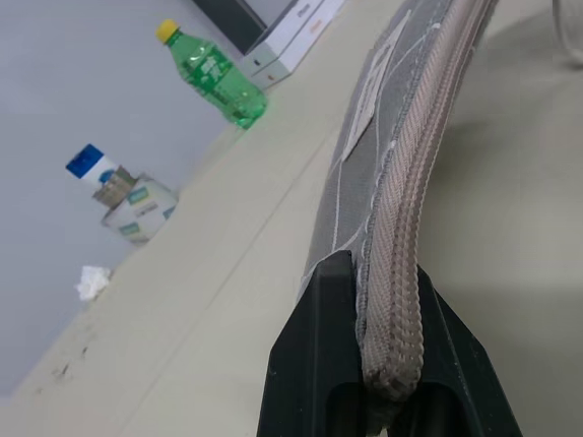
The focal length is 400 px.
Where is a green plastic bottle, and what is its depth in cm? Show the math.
Position in the image: (206, 69)
Edge pixels: (192, 88), (225, 56)
Size in the image = √((225 - 192)² + (88 - 56)²) = 46 px
Physical size ≈ 5.8 cm
Distance from the camera = focal length · physical size / size in the image = 400 · 5.8 / 46 = 50.4 cm
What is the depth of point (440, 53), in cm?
8.2
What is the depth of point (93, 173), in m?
0.512
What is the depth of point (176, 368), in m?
0.268
